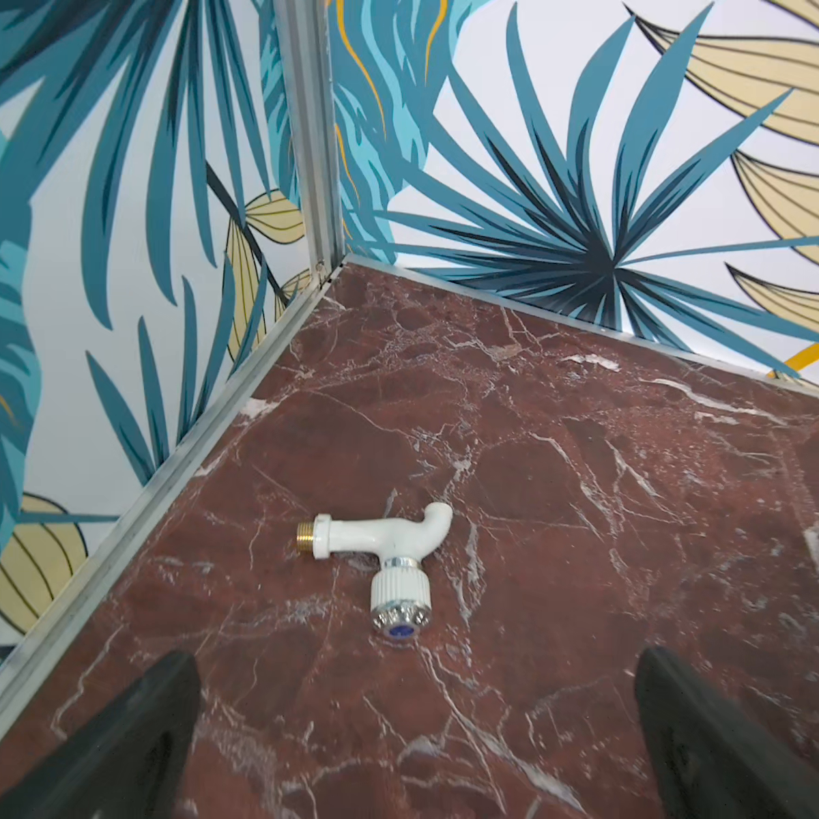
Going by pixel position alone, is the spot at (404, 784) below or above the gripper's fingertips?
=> below
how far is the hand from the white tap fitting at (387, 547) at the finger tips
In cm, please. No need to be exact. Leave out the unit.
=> 21
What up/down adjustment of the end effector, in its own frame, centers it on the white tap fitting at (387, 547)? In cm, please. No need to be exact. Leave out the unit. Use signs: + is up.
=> -12
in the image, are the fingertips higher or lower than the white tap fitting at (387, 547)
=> lower
